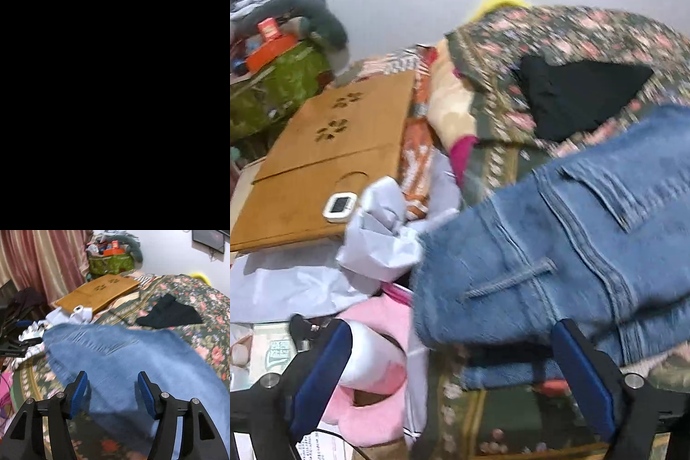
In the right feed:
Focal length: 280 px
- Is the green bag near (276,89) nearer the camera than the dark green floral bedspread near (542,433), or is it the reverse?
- the dark green floral bedspread
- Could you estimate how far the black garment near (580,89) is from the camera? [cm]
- 44.6 cm
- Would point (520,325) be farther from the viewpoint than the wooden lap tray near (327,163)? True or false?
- false
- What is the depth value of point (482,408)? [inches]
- 5.5 in
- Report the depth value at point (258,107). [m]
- 1.034 m
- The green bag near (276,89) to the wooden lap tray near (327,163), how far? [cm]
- 98.1 cm
